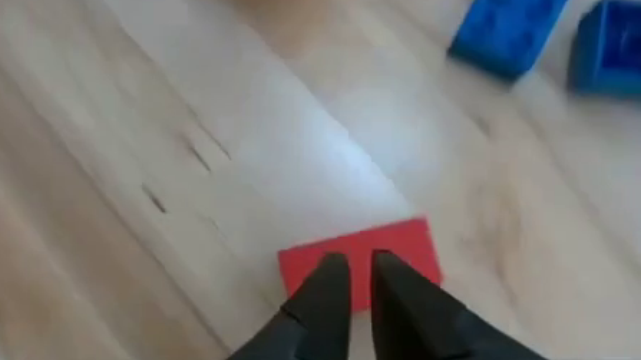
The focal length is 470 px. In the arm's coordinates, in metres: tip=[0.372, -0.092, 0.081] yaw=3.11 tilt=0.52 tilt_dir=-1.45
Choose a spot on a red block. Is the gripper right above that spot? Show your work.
Red block: at (403, 238)
Where the gripper would land: (351, 268)
Error right in the picture ≈ 0.020 m
Error up in the picture ≈ 0.012 m
Picture right, in the arm's axes = (cos(yaw), sin(yaw)) = (cos(3.11), sin(3.11)) = (-1.000, 0.032)
Picture up, in the arm's axes = (-sin(yaw), cos(yaw)) = (-0.032, -1.000)
Move = error right × picture right + error up × picture up = 0.020 × (-1.000, 0.032) + 0.012 × (-0.032, -1.000) = (-0.020, -0.011) m
Target = tip + move = (0.372, -0.092) + (-0.020, -0.011) = (0.352, -0.103) m
Distance to move = √((-0.020)² + (-0.011)²) = 0.023 m
Lined up (within 0.02 m)? 0.023 ≥ 0.02, so no
